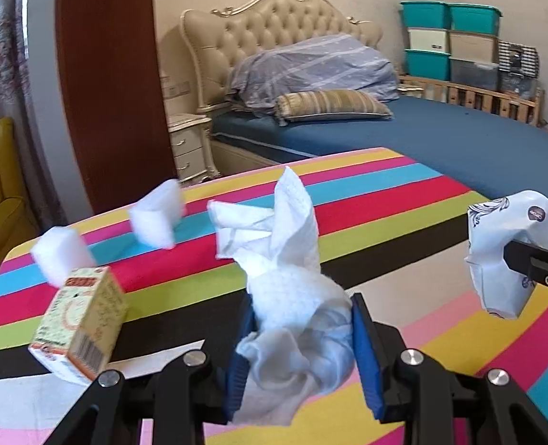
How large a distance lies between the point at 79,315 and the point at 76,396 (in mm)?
70

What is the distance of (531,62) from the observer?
5.437 feet

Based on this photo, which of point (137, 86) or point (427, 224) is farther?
point (137, 86)

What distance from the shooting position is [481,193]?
68.5 centimetres

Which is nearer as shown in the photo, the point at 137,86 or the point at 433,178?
the point at 433,178

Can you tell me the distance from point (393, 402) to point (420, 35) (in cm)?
366.0

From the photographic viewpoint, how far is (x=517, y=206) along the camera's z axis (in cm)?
13.4

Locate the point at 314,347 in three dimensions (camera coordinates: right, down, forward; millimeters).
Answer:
(14, 46, 101)

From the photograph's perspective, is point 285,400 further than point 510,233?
No

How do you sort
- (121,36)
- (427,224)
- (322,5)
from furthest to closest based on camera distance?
1. (322,5)
2. (121,36)
3. (427,224)

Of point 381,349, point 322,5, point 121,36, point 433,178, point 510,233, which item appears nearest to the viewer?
point 381,349

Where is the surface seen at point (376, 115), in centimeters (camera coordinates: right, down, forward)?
(47.9, -51.7, 129.1)

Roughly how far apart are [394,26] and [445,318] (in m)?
3.603

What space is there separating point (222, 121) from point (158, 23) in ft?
2.705

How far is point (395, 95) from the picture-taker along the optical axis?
199.4 cm

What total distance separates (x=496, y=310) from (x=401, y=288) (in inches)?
4.23

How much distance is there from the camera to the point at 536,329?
0.166 meters

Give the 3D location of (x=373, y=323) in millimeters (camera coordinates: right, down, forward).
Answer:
(34, 35, 93)

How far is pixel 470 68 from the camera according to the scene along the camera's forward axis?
2.238 meters

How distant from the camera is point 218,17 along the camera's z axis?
1609 millimetres

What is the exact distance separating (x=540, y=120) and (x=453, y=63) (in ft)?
3.878

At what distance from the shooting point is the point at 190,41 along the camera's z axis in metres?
1.565

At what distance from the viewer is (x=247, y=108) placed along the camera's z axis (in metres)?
1.648
